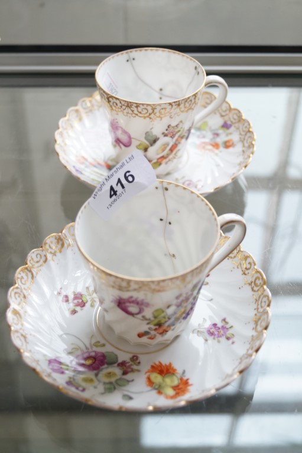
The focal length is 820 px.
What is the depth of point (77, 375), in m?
0.383
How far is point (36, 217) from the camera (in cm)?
50.8
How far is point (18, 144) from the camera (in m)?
0.565
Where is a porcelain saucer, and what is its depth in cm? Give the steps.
Pixel: (118, 363)
Opposite edges: (8, 322), (262, 344)
Size in pixels = sqrt((262 - 8)**2 + (344 - 322)**2) = 255 px
Physical size ~ 12.4 cm
Depth = focal length * physical size / size in pixels = 820 * 12.4 / 255 = 39.9 cm
